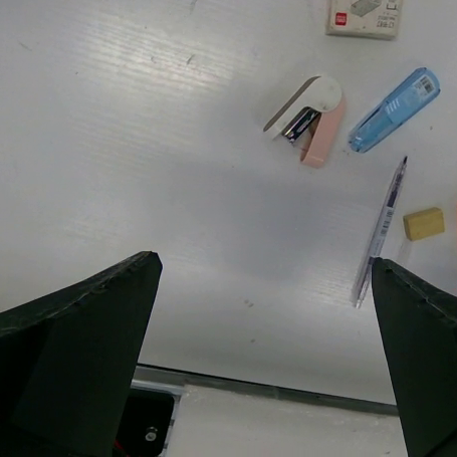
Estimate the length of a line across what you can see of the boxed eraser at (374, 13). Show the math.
Real size ≈ 5.4 cm
Edges: (329, 10), (400, 16)
Size in pixels = √((400 - 329)² + (16 - 10)²) = 71 px
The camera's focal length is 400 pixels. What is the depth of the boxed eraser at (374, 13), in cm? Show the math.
Distance from the camera = focal length · real size / size in pixels = 400 · 5.4 / 71 = 30.4 cm
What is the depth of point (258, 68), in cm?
30.6
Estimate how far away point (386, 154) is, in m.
0.34
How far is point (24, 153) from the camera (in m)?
0.30
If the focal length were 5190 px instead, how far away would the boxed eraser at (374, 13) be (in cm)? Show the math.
Distance from the camera = focal length · real size / size in pixels = 5190 · 5.4 / 71 = 394.7 cm
